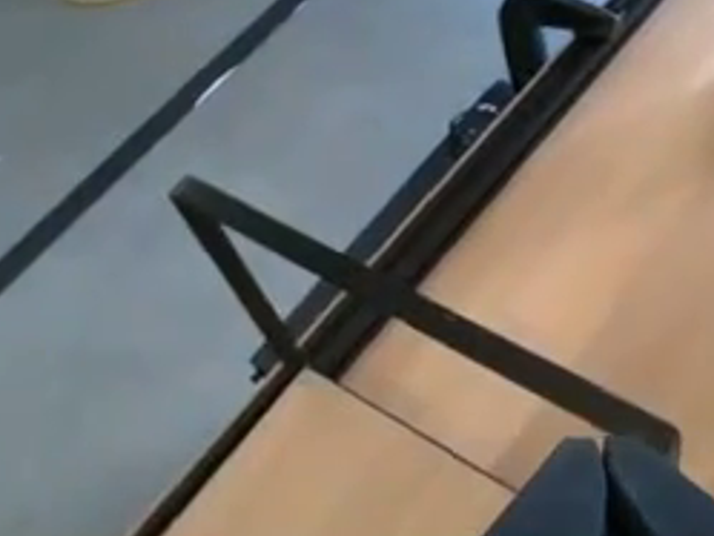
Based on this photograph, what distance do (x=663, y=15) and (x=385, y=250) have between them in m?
0.252

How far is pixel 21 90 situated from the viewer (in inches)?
87.96

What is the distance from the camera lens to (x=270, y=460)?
0.431 metres

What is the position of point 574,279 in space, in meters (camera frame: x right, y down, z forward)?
(0.118, 0.006, 0.493)

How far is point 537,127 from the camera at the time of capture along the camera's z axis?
1.823ft

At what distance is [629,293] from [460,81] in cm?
145.7

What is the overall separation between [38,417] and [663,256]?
1.385 metres

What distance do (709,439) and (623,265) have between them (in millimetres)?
112

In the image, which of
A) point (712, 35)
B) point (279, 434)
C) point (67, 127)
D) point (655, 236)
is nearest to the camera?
point (279, 434)

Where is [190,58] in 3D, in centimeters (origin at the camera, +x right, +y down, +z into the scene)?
(-35.3, -45.7, 214.9)

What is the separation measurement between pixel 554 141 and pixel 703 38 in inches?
4.90

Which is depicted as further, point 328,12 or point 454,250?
point 328,12

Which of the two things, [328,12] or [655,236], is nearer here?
[655,236]

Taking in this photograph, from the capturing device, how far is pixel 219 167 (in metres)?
1.911

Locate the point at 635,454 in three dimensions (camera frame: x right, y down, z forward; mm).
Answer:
(30, 20, 96)

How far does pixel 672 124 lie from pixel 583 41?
8.2cm

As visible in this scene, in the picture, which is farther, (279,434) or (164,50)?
(164,50)

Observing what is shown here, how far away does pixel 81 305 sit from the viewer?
1.787m

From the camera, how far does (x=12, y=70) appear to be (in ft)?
7.507

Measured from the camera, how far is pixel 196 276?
174.6cm

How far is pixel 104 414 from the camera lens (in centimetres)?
161.8

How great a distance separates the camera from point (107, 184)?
1.967m

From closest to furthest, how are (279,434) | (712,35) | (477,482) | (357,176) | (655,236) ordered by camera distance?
(477,482) < (279,434) < (655,236) < (712,35) < (357,176)
